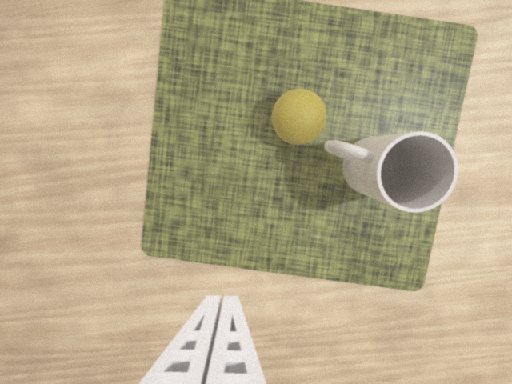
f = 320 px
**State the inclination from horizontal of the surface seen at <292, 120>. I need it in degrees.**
24

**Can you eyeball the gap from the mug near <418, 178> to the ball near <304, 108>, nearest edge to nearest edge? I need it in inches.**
0.4

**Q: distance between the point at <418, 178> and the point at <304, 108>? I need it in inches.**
5.3

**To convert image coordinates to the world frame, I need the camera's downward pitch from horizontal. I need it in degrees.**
83

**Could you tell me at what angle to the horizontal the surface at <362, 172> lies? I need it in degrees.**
90

